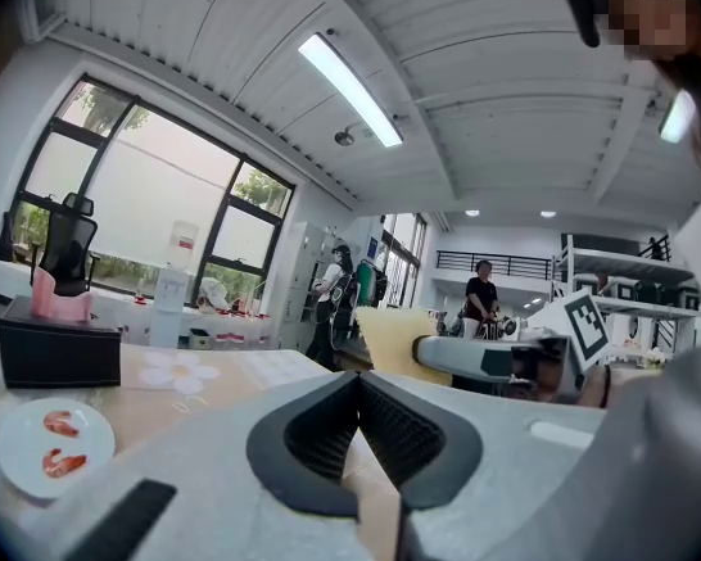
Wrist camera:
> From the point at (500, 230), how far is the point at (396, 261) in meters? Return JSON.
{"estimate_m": 3.09}
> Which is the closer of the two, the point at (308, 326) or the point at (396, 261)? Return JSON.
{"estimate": "point at (308, 326)"}
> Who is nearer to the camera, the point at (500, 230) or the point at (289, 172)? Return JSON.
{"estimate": "point at (289, 172)"}
